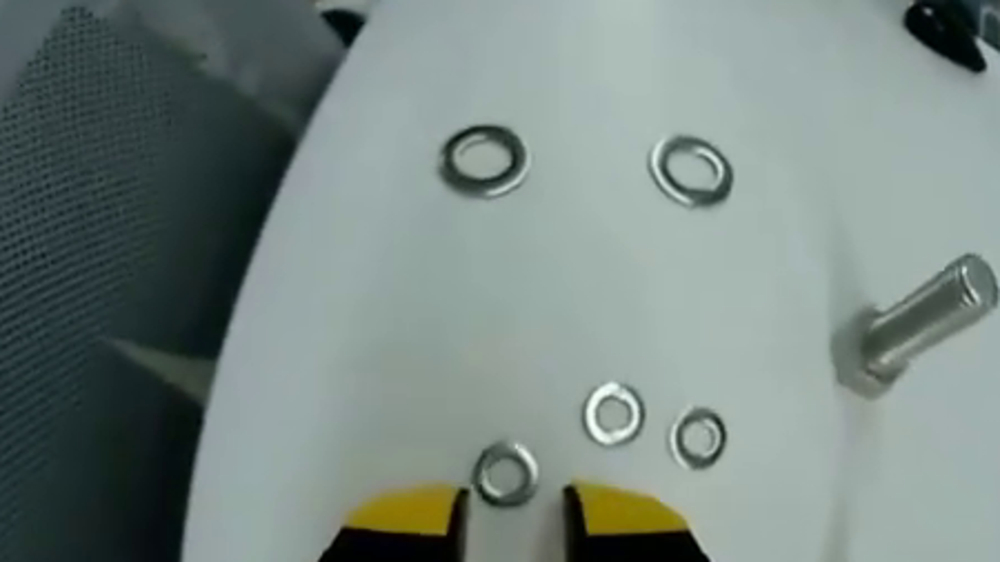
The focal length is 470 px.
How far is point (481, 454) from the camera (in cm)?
13.4
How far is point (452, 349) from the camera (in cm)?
14.9
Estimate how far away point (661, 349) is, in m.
0.145
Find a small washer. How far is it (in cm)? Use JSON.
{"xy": [498, 183], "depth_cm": 17.6}
